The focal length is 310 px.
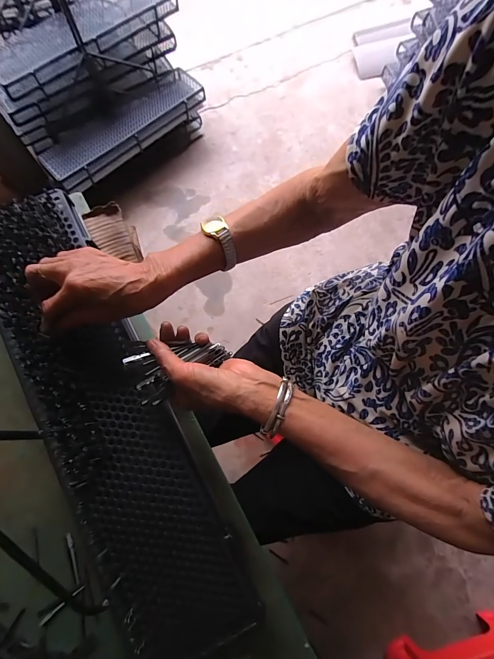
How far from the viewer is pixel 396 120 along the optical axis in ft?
0.841

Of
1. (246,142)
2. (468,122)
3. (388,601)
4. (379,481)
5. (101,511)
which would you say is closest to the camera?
(468,122)

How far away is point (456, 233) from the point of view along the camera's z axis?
0.229 metres

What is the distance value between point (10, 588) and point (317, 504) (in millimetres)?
441

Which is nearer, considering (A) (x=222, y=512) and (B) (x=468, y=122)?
(B) (x=468, y=122)

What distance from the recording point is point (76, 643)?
0.312m

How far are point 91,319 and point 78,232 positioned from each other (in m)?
0.161

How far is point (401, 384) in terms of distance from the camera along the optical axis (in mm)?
313

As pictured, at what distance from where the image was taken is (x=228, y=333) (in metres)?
1.055

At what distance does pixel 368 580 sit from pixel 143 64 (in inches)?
74.72

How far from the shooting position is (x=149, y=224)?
125.0 cm

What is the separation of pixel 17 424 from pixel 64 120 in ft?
3.998

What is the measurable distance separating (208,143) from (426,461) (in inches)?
57.75

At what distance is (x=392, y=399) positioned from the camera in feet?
1.084

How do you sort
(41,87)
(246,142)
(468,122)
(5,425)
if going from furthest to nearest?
(246,142) > (41,87) > (5,425) > (468,122)

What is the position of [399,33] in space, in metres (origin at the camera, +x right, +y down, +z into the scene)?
(0.660, -1.232, 1.567)

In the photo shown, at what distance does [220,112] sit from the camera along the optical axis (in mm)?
1459

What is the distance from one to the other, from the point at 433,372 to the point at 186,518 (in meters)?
0.296

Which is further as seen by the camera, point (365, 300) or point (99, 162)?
point (99, 162)

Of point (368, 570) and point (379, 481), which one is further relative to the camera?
point (368, 570)

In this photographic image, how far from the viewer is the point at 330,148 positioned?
1393mm

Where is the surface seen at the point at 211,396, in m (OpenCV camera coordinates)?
(-0.034, 0.069, 0.282)

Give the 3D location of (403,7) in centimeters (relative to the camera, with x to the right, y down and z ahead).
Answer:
(68.9, -136.7, 161.5)
